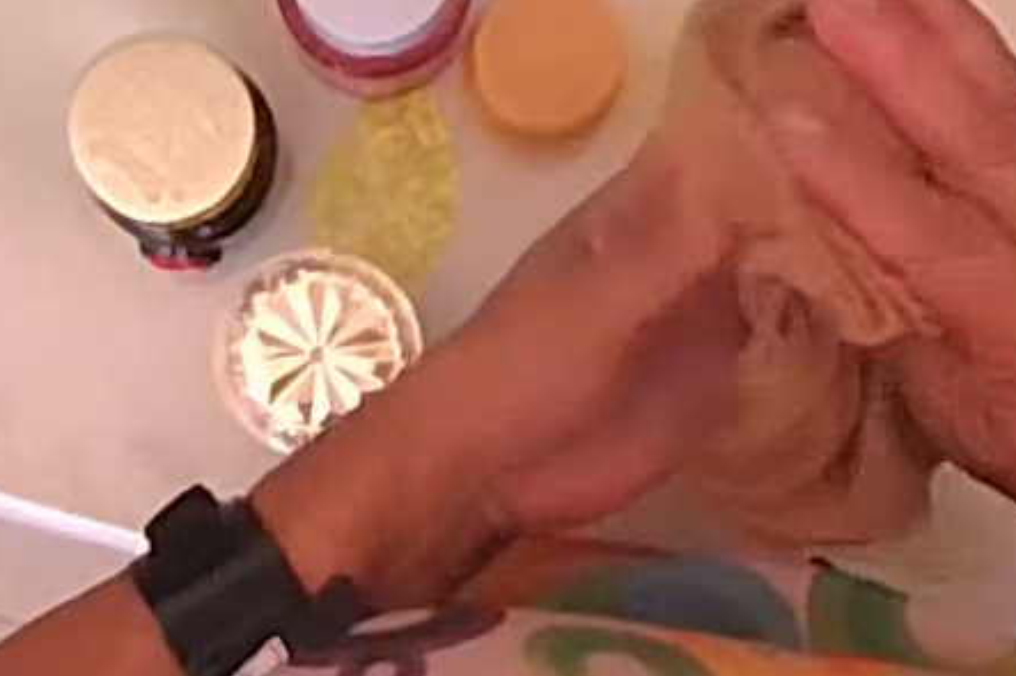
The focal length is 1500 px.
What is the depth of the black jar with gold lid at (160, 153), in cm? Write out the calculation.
Endpoints: (174, 36), (176, 271)
Actual size ≈ 7.8 cm
Apparent size = √((176 − 174)² + (271 − 36)²) = 235 px
Depth = focal length × actual size / apparent size = 1500 × 7.8 / 235 = 49.8 cm
